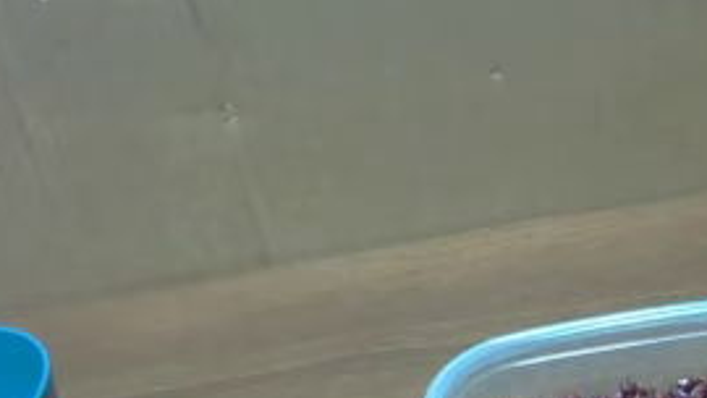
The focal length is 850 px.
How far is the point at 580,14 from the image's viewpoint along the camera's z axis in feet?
1.89

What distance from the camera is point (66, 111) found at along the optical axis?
65.1 cm

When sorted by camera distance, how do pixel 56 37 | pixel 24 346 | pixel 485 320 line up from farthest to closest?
pixel 56 37 > pixel 485 320 > pixel 24 346

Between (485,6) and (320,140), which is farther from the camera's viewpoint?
(320,140)

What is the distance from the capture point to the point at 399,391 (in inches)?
18.17

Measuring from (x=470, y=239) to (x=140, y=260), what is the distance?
25.7cm

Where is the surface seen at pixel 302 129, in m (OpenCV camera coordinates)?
(-0.034, -0.049, 0.633)

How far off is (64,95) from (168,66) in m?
0.08

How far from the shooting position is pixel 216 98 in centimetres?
63.3

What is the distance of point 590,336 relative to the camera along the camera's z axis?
33.8cm

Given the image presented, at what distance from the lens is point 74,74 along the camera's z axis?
25.21 inches

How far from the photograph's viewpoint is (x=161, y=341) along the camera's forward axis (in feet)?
1.95

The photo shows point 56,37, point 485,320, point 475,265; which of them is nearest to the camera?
point 485,320

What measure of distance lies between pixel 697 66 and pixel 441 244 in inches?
8.85

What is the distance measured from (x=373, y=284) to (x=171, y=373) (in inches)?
5.69

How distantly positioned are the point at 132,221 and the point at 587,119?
0.35m

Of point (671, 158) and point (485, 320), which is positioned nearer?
point (485, 320)

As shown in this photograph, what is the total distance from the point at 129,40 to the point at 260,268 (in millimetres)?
188

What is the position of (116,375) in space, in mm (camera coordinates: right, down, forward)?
(-148, 114, 563)

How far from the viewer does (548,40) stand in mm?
587

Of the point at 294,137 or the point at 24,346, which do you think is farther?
the point at 294,137

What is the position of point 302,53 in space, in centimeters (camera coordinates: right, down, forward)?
(-3.3, -10.1, 61.3)

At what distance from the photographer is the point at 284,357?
53.0 centimetres
